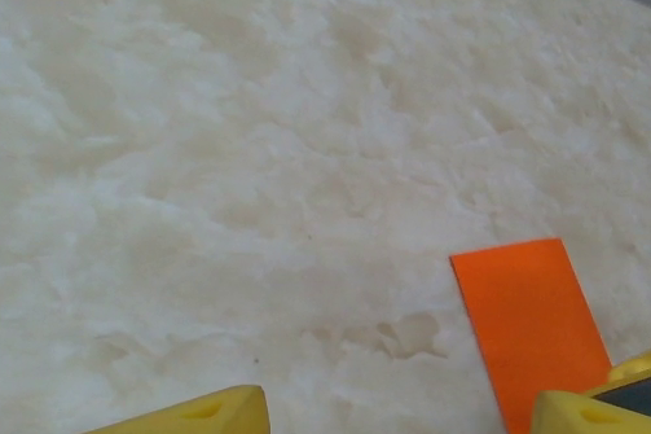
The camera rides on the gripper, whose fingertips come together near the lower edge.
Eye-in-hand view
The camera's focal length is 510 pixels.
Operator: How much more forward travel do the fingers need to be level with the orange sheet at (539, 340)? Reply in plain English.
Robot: Still 7.6 inches.
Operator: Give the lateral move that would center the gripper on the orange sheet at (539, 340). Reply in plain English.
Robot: Looks like 3.5 inches right.
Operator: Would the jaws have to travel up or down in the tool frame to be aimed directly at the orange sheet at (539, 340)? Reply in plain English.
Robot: It's down.
